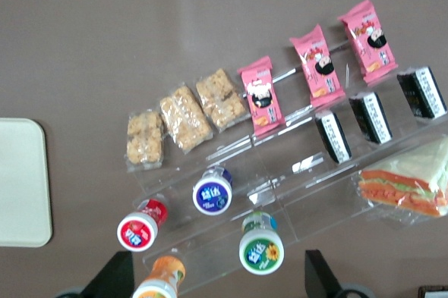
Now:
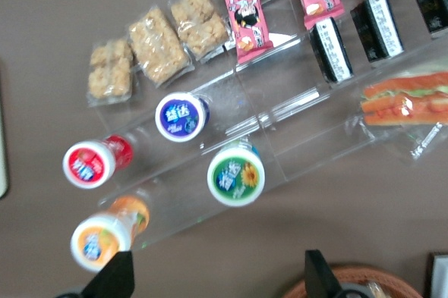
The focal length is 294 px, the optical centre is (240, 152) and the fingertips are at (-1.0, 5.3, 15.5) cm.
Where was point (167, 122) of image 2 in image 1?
[202, 200]
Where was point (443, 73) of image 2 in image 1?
[419, 179]
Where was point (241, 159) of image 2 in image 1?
[265, 240]
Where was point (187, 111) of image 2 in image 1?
[219, 192]
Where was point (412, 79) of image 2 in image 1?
[397, 176]
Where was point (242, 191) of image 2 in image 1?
[266, 263]
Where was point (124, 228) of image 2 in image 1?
[172, 290]
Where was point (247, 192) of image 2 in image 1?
[270, 264]
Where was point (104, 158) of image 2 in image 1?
[150, 227]
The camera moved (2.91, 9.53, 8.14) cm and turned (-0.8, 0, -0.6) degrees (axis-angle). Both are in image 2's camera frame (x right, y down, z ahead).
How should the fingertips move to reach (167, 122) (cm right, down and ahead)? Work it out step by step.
In image 1: (202, 200)
Lens distortion: small
Corrected for the turn = (202, 200) rotated by (0.8, 0, 0.6) degrees = (202, 195)
Parallax in y = 195 - 122 = 73 px
Pixels from centre = 195 - 152 = 43 px
Depth = (focal length * move down - pixels from centre * move ahead) / parallax = (294 * 9.53 - 43 * 8.14) / 73 = (2801.82 - 350.02) / 73 = 2451.8 / 73 = 33.6 cm
Right of the camera = (x - centre x) * depth / focal length = (167 - 240) * 33.6 / 294 = -8.3 cm
Down from the camera = (y - centre y) * depth / focal length = (122 - 152) * 33.6 / 294 = -3.4 cm
Offset = (right, down, depth) - fingertips = (-8.3, -3.4, 33.6) - (-1.0, 5.3, 15.5) = (-7.3, -8.7, 18.1) cm
Between the fingers? no
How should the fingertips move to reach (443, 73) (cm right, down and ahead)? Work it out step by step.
In image 1: (419, 179)
Lens distortion: small
Corrected for the turn = (419, 179) rotated by (0.8, 0, 0.6) degrees = (419, 177)
Parallax in y = 177 - 73 = 104 px
Pixels from centre = 177 - 152 = 25 px
Depth = (focal length * move down - pixels from centre * move ahead) / parallax = (294 * 9.53 - 25 * 8.14) / 104 = (2801.82 - 203.5) / 104 = 2598.32 / 104 = 25.0 cm
Right of the camera ~ 17.6 cm
Down from the camera ~ -6.9 cm
Offset = (right, down, depth) - fingertips = (17.6, -6.9, 25.0) - (-1.0, 5.3, 15.5) = (18.6, -12.2, 9.5) cm
Between the fingers? no
